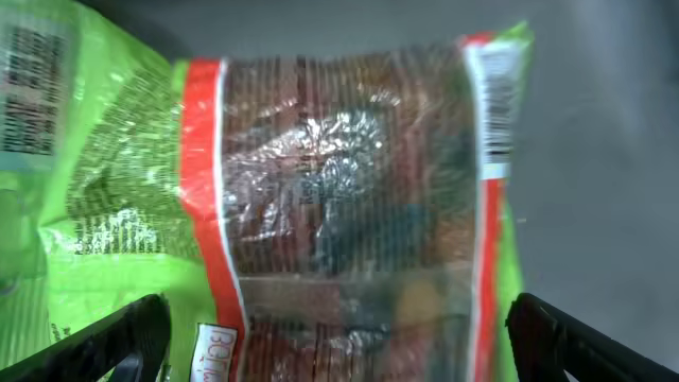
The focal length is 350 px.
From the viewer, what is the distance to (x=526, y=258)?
0.124m

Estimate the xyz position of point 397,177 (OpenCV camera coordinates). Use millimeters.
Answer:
(17, -4, 105)

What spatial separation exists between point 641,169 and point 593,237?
0.029 metres

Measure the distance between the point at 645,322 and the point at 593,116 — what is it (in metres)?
0.078

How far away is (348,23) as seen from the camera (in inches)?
4.47

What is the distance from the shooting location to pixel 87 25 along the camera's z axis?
10.4 cm

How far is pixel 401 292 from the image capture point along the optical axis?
107 millimetres

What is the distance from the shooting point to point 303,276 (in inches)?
4.17

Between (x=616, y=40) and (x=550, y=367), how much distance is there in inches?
4.37

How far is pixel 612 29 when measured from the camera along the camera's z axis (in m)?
0.117

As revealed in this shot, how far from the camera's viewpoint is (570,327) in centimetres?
7.2

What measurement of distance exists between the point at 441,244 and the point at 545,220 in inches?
1.82

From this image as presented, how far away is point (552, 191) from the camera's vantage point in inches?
4.87

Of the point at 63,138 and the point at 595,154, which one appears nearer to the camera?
the point at 63,138

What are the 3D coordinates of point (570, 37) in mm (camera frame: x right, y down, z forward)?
(81, -54, 120)
